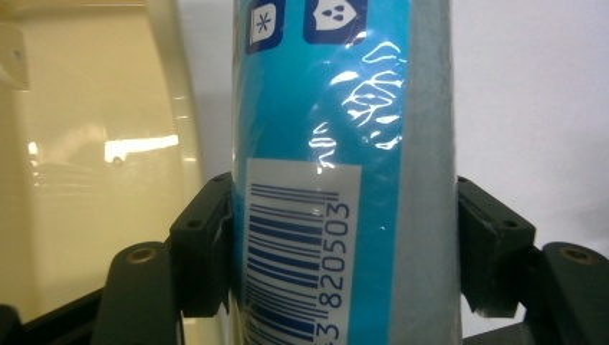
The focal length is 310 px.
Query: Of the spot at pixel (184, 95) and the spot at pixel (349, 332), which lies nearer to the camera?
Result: the spot at pixel (349, 332)
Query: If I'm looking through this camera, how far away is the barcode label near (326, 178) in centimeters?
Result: 6.2 cm
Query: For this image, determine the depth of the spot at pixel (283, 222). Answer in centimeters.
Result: 6.4 cm
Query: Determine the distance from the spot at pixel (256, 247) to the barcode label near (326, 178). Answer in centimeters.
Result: 2.2 cm
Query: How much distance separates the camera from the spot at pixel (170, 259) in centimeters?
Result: 6.4 cm
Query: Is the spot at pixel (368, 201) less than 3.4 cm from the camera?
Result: no
